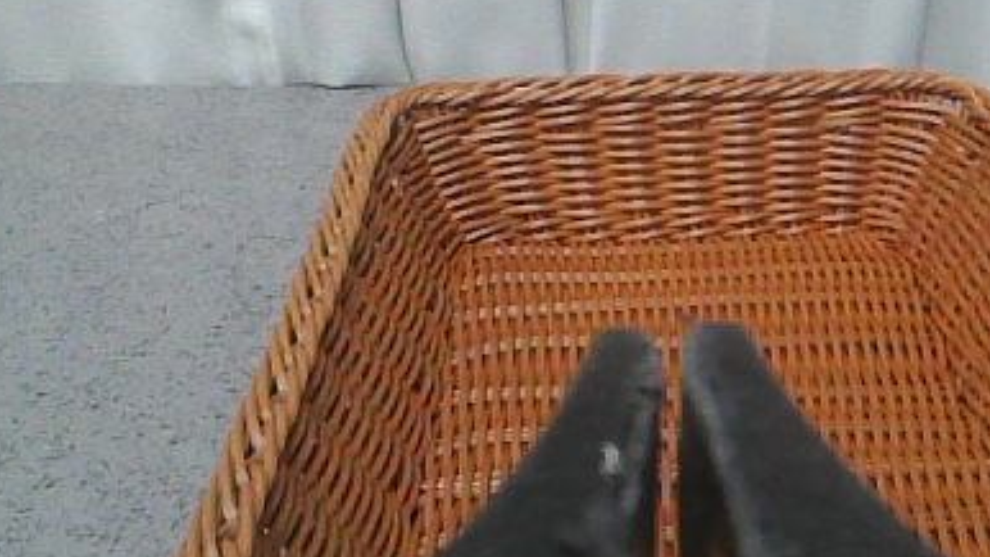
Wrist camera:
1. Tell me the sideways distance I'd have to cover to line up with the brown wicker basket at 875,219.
8.9 cm to the right
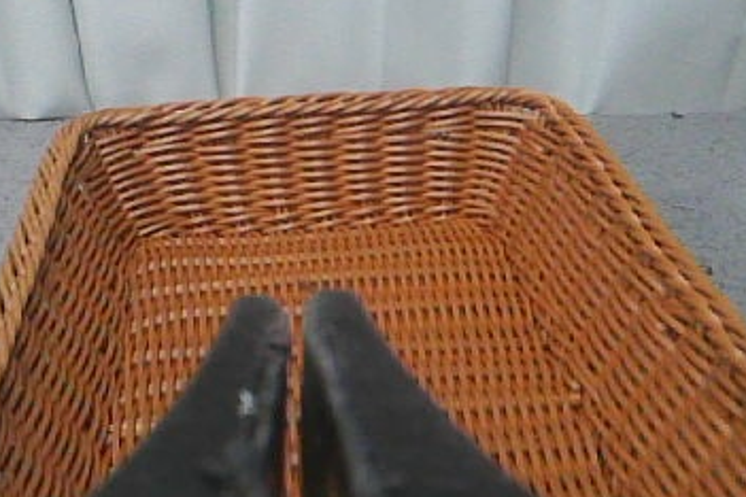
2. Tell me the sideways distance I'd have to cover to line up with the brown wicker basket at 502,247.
10.3 cm to the right
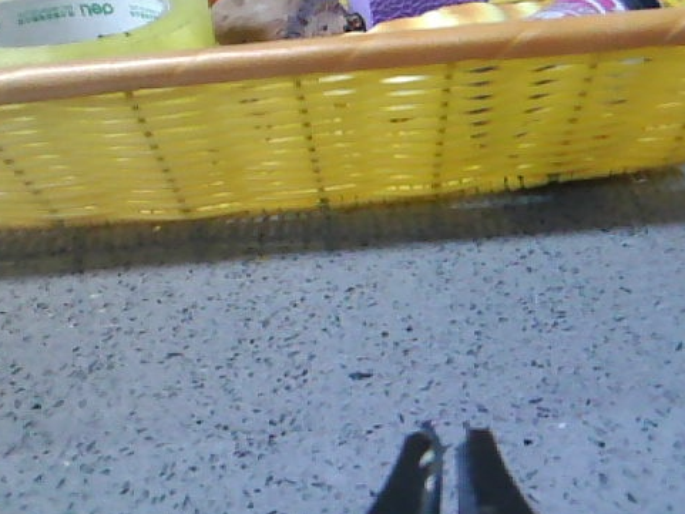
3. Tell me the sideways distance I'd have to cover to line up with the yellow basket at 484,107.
1.4 cm to the right
